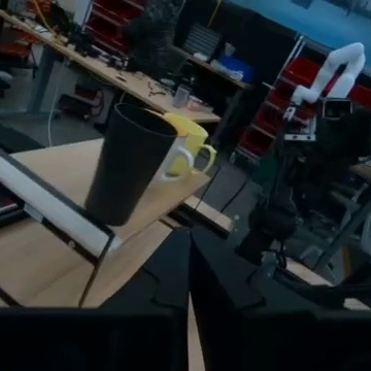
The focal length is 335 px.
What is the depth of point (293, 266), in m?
0.831
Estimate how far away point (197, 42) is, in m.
4.050
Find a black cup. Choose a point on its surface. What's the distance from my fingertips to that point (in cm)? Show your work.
Where the fingertips would meet: pixel (193, 247), depth ≈ 11.0 cm
Black cup: pixel (130, 164), depth ≈ 36.0 cm
Ahead = object depth - fingertip depth = 36.0 - 11.0 = 25.0 cm
Right of the fingertips ≈ -4.5 cm
Down from the fingertips ≈ -4.5 cm
Straight-line distance = √(ahead² + right² + down²) = √(25.0² + (-4.5)² + (-4.5)²) = 25.8 cm
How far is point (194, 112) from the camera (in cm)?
233.3
